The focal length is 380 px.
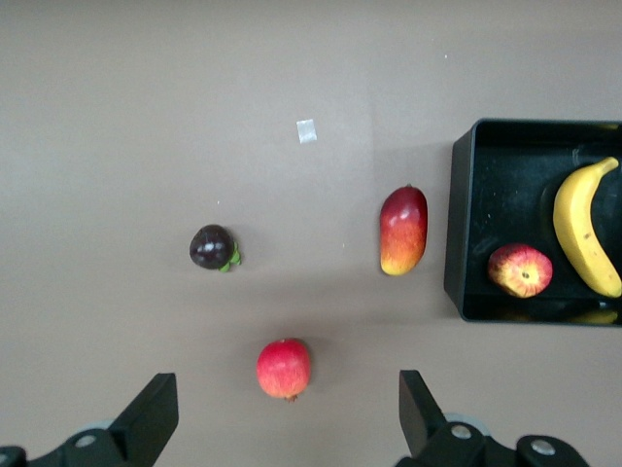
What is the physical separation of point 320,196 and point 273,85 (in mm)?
167

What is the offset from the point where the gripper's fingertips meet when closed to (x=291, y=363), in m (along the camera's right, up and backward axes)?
(-0.020, -0.106, -0.341)

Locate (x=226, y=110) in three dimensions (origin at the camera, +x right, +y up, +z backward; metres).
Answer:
(-0.123, 0.179, -0.530)

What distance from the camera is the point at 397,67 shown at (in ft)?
1.687

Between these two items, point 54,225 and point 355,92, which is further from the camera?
point 54,225

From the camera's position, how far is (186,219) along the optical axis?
1.806 feet

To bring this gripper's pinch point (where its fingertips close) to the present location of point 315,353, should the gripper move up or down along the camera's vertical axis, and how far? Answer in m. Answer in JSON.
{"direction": "down", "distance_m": 0.112}

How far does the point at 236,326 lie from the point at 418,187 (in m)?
0.336

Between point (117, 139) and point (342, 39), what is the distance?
350 millimetres

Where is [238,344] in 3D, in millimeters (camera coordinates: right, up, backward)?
(-114, -162, -570)

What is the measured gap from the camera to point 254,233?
548mm

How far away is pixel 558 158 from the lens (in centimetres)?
52.2

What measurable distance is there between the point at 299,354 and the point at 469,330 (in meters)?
0.254

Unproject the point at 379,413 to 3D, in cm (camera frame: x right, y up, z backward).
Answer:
(10.0, -26.8, -57.4)

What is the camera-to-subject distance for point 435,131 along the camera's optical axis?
523 millimetres

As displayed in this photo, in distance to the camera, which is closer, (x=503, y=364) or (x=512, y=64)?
(x=512, y=64)

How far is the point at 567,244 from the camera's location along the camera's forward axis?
513 millimetres

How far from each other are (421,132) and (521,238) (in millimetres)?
209

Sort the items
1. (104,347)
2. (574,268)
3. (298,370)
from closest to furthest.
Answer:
(298,370) → (574,268) → (104,347)

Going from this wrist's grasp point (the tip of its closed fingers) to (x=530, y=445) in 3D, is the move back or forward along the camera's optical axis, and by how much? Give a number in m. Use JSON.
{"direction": "back", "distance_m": 0.067}

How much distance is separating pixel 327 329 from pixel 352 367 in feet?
0.231

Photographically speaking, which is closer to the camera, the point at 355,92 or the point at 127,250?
the point at 355,92

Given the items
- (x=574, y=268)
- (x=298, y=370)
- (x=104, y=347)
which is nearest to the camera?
(x=298, y=370)

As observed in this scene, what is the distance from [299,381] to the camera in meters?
0.508

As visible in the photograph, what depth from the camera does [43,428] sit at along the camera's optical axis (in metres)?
0.603

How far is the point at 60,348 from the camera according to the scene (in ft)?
1.917

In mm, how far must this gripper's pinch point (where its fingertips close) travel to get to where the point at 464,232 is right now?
349
